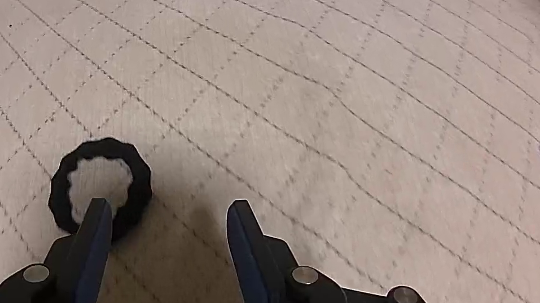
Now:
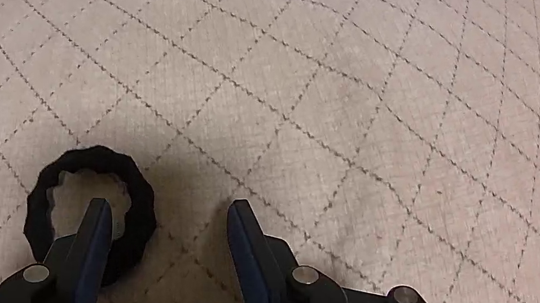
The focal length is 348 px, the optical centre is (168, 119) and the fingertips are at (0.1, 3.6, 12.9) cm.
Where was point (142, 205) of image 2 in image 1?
[141, 182]
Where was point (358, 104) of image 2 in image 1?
[315, 101]
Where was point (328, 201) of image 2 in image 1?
[289, 176]
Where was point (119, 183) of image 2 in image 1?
[124, 166]
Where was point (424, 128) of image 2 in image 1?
[375, 119]
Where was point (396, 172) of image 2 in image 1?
[347, 153]
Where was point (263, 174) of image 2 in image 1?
[237, 156]
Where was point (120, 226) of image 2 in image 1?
[123, 198]
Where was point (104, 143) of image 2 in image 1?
[113, 135]
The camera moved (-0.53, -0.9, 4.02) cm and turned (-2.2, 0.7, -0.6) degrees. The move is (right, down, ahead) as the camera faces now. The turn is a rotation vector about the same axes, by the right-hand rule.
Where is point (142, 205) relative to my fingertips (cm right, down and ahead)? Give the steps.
Match in image 1: (141, 182)
Lens distortion: small
Without the rotation = (141, 182) rotated by (2.2, -0.7, 0.6) degrees = (136, 168)
Disparity in y = 168 − 205 = -37 px
Pixels from centre = 168 − 119 = 49 px
Depth = (focal length × move down − pixels from centre × move ahead) ÷ disparity = (348 × (-0.9) − 49 × 4.02) ÷ (-37) = (-313.2 − 196.98) ÷ (-37) = -510.18 ÷ (-37) = 13.8 cm
Right of the camera = (x − centre x) × depth ÷ focal length = (142 − 168) × 13.8 ÷ 348 = -1.0 cm
Down from the camera = (y − centre y) × depth ÷ focal length = (205 − 119) × 13.8 ÷ 348 = 3.4 cm
From the fingertips = (right, down, depth) − fingertips = (-1.0, 3.4, 13.8) − (0.1, 3.6, 12.9) = (-1.1, -0.2, 0.9) cm
If I closed now, would that point be between the fingertips? maybe
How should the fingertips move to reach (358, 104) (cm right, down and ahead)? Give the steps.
Match in image 1: (315, 101)
Lens distortion: too large to triangulate
Depth ≈ 13.9 cm
Right of the camera ≈ 8.5 cm
Down from the camera ≈ -0.7 cm
From the fingertips = (right, down, depth) − fingertips = (8.5, -0.7, 13.9) − (0.1, 3.6, 12.9) = (8.4, -4.3, 1.0) cm
If I closed now, would that point be between the fingertips? no
